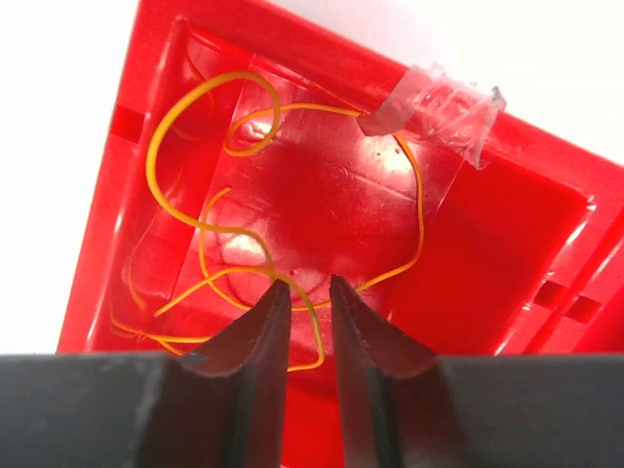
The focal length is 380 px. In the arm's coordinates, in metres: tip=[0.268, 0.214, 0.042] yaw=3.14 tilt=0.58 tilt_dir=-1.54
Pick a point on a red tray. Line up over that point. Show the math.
Red tray: at (517, 273)
Going straight down, the gripper lands at: (312, 256)
Offset right in the picture ~ 0.060 m
Offset up in the picture ~ 0.019 m (measured parallel to the ground, though from here the point appears below the landing spot)
Picture right, in the arm's axes = (cos(yaw), sin(yaw)) = (cos(3.14), sin(3.14)) = (-1.000, 0.002)
Picture up, in the arm's axes = (-sin(yaw), cos(yaw)) = (-0.002, -1.000)
Move = offset right * picture right + offset up * picture up = 0.060 * (-1.000, 0.002) + 0.019 * (-0.002, -1.000) = (-0.060, -0.019) m
Target = tip + move = (0.268, 0.214) + (-0.060, -0.019) = (0.208, 0.195) m
Length of the move = sqrt((-0.060)**2 + (-0.019)**2) = 0.063 m
Lined up before the move (within 0.02 m)? 0.063 >= 0.02, so no
